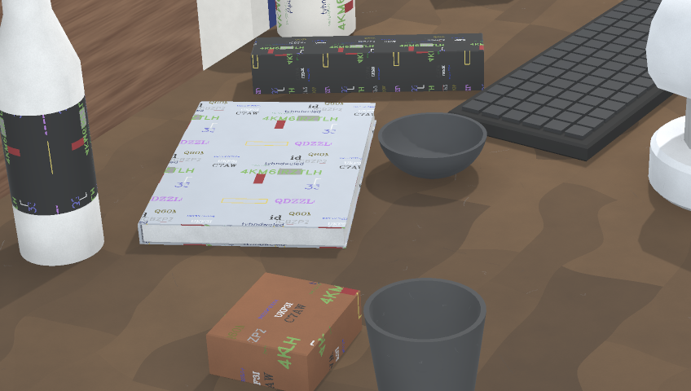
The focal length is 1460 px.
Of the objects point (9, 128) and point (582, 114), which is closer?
point (9, 128)

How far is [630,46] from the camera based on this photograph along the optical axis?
1.31 metres

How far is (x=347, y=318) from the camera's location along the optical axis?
0.91 meters

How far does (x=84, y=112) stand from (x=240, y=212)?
0.438 ft

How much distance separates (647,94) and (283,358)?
485 millimetres

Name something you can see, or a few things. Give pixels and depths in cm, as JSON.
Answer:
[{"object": "bowl", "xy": [432, 142], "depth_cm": 115.8}, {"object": "book", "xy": [263, 176], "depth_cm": 109.9}]

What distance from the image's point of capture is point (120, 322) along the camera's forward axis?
3.127 ft

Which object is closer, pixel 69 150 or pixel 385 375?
pixel 385 375

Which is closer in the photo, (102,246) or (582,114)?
(102,246)

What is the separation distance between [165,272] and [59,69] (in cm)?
15.7

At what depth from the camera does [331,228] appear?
102.5 cm

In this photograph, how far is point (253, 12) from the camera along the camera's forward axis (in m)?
2.99

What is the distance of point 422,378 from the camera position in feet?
2.57

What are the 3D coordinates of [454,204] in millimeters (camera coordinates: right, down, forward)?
(80, 7, 1081)

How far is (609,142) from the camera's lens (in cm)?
115.9

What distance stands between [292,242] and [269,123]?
0.18 metres

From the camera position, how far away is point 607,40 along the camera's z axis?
131.7 cm

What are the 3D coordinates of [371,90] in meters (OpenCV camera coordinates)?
(0.022, -0.091, 1.275)
